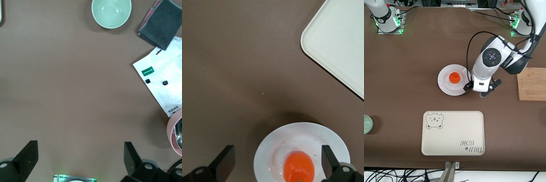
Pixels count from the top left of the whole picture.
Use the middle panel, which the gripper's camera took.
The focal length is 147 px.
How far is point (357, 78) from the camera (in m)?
0.330
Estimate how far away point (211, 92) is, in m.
0.337
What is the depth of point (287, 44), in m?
0.315
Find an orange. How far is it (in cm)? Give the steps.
Location: (298, 166)
Edge pixels: (283, 166), (313, 166)
Span in the image = 313 - 283 = 30 px
True span ≈ 7.2 cm
Depth = focal length * true span / span in the image = 147 * 7.2 / 30 = 35.3 cm
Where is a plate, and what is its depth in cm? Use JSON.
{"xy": [279, 144], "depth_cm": 35.7}
